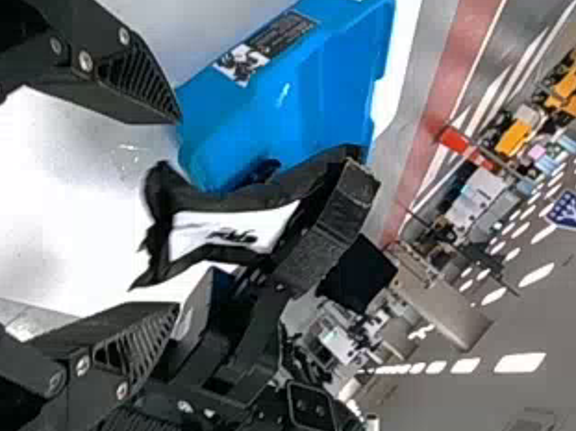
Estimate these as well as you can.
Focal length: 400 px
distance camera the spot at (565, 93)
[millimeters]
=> 8073 mm from the camera.
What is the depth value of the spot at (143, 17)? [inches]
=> 11.0 in or so.
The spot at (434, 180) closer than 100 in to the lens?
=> no
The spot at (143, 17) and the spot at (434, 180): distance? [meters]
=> Somewhere around 7.042 m.
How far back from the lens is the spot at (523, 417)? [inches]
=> Roughly 158.6 in from the viewpoint.
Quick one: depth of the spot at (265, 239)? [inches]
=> 8.9 in or so.
